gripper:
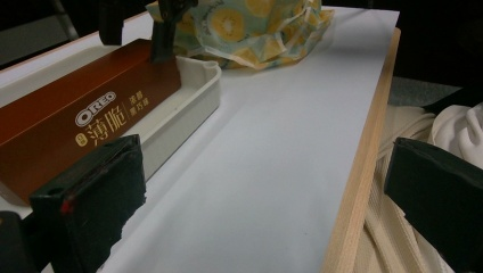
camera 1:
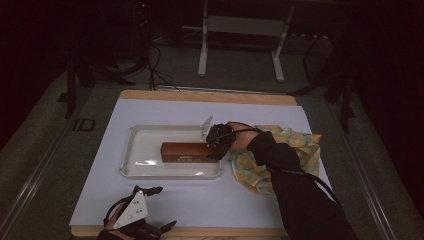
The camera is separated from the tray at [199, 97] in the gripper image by 0.228 m.
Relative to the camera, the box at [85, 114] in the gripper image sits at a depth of 0.202 m.
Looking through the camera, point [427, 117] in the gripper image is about 0.265 m away.
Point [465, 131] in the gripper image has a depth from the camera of 0.222 m.
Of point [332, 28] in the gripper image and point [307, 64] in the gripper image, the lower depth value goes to point [307, 64] in the gripper image.
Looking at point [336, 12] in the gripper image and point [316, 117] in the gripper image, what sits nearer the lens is point [316, 117] in the gripper image.
